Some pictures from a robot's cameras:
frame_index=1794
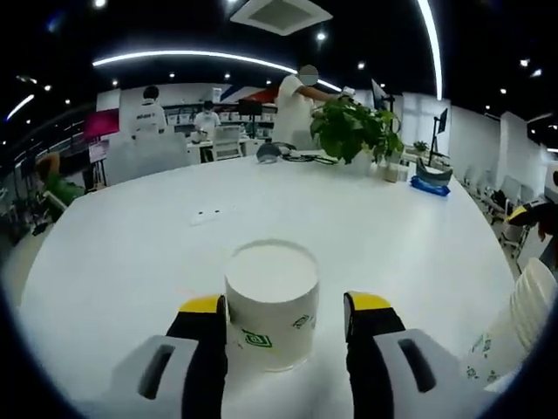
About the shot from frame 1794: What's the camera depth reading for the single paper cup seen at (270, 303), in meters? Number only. 0.076
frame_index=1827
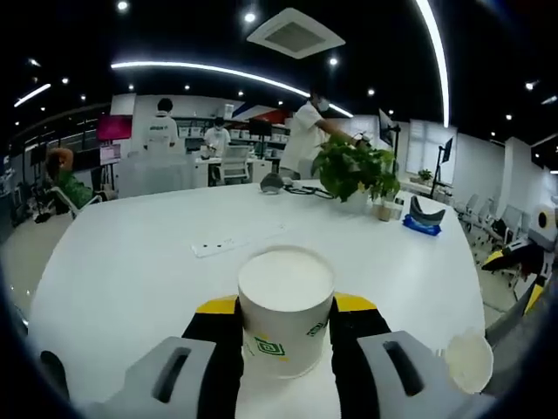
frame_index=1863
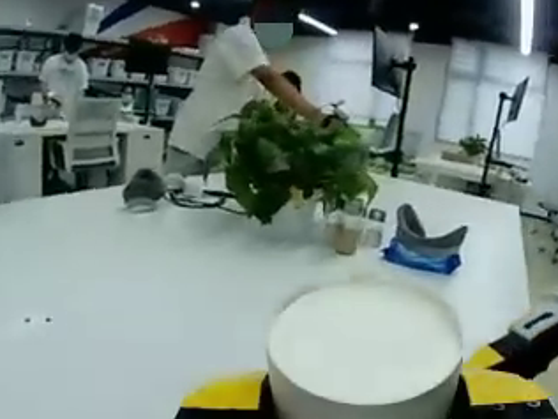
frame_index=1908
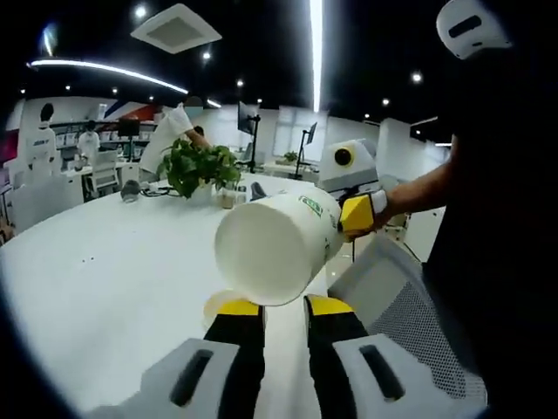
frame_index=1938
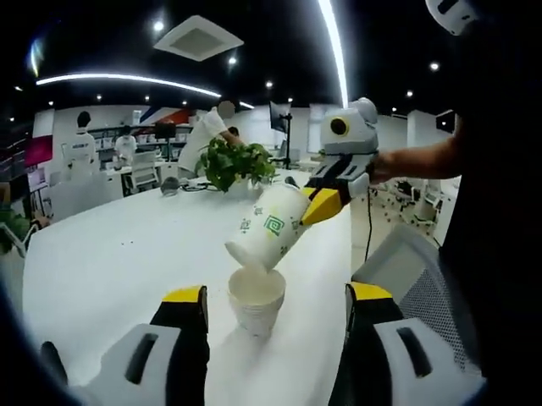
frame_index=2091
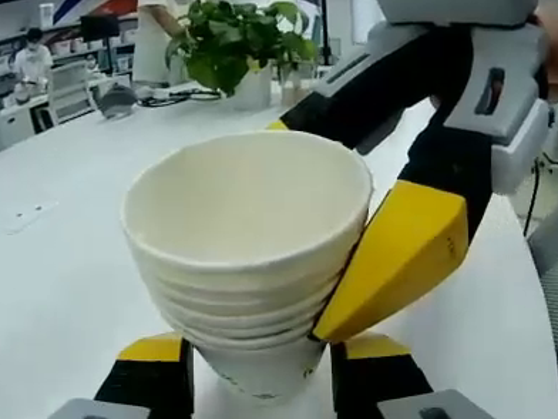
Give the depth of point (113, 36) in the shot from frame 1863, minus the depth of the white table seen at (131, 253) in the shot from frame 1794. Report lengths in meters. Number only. 4.817
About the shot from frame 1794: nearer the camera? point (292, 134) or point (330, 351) point (330, 351)
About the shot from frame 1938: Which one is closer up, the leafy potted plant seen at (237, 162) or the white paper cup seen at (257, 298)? white paper cup
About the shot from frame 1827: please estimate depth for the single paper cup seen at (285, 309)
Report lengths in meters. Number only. 0.073
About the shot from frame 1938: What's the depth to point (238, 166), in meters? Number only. 0.802
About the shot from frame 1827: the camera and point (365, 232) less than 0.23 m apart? No
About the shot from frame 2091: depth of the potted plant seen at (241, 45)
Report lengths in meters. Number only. 0.606
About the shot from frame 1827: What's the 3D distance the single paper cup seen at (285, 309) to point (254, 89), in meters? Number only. 5.789
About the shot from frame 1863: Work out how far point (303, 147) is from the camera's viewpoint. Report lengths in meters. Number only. 0.783
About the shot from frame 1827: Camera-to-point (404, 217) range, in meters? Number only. 0.753
